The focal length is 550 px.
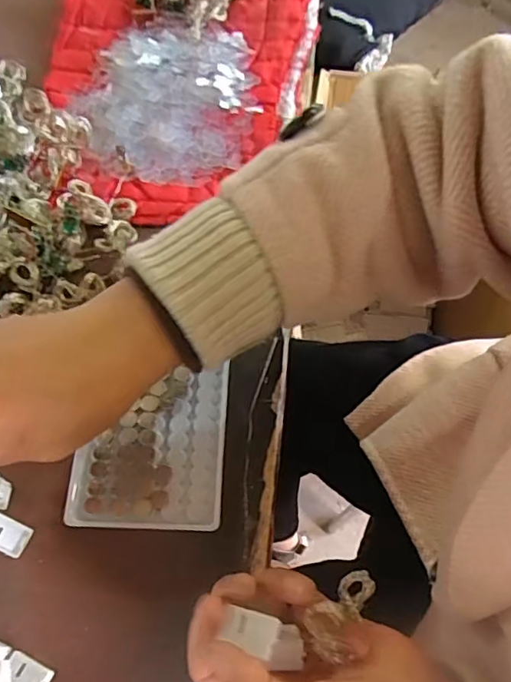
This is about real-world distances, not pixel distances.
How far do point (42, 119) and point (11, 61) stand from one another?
0.093 metres

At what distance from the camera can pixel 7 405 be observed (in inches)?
9.60

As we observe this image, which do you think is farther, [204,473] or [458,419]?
[458,419]

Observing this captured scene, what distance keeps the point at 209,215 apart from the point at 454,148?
0.395 feet

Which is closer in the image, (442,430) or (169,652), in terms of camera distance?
(169,652)

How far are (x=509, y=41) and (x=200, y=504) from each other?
0.283 metres

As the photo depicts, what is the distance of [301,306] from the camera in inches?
11.92

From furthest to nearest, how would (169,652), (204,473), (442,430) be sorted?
(442,430) > (204,473) > (169,652)

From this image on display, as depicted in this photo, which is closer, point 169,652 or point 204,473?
point 169,652

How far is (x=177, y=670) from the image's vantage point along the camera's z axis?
0.936 feet

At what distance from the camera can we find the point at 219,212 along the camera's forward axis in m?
0.289

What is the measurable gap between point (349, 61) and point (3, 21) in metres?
0.507

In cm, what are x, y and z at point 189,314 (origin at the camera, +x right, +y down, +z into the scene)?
(-3.1, -0.8, 26.8)

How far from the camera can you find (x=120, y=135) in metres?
0.484

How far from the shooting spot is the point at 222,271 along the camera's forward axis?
0.902ft

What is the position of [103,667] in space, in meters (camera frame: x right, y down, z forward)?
(-0.086, 0.187, 0.282)

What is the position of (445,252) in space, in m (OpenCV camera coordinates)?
(0.102, -0.042, 0.304)

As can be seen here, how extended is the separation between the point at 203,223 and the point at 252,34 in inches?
13.87

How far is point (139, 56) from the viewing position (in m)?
0.526

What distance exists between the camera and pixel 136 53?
0.529 m

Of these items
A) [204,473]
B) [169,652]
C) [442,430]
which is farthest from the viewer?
[442,430]

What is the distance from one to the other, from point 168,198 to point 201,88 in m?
0.120

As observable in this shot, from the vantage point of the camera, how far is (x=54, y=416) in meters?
0.254
